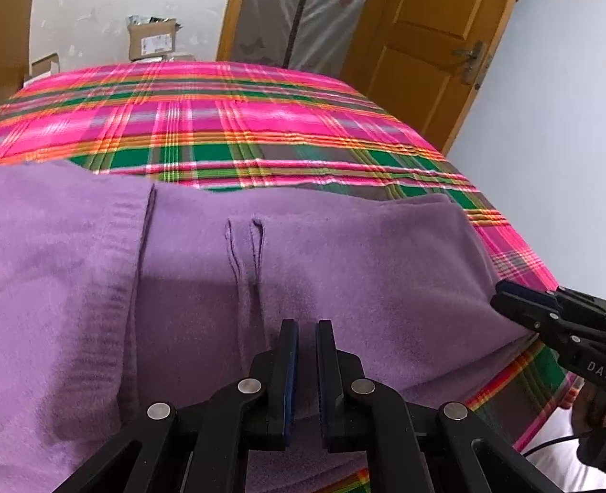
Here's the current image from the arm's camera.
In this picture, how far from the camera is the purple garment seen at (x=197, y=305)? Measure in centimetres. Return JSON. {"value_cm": 13.2}
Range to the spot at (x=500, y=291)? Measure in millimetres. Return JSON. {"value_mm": 176}
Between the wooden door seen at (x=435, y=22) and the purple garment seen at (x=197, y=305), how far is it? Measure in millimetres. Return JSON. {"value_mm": 1396}
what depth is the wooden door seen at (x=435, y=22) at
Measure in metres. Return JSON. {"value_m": 0.900}
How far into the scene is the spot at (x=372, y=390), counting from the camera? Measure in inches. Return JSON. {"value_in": 2.9}
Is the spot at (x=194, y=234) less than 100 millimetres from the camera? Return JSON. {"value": false}
